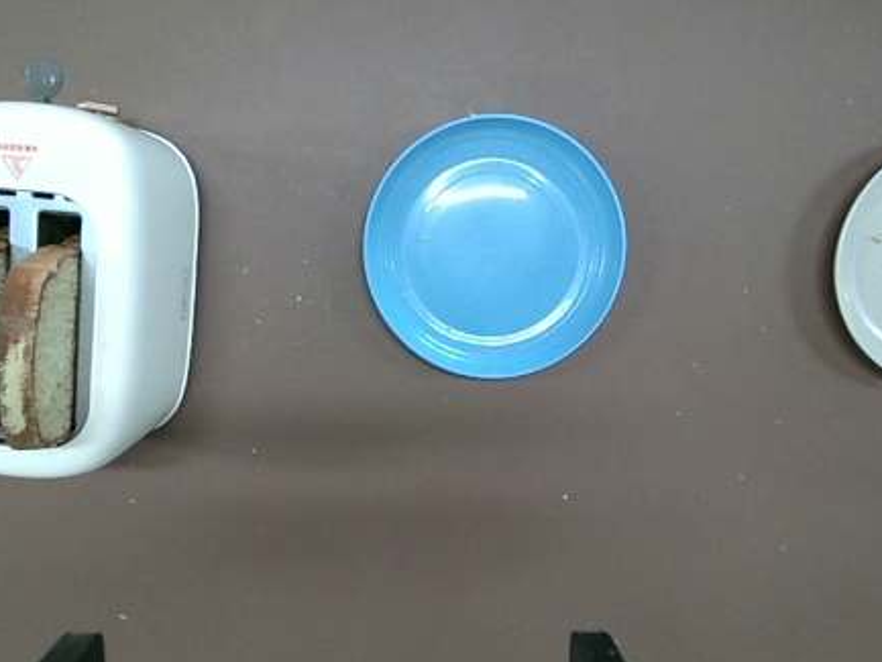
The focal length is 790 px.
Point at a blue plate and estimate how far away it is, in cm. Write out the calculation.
Location: (493, 225)
Endpoints: (401, 340), (588, 152)
Apparent size = √((588 − 401)² + (340 − 152)²) = 265 px
Actual size ≈ 19.8 cm
Depth = focal length × actual size ÷ apparent size = 790 × 19.8 ÷ 265 = 59.0 cm
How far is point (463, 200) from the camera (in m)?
0.605
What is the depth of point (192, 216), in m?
0.585
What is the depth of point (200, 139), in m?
0.602
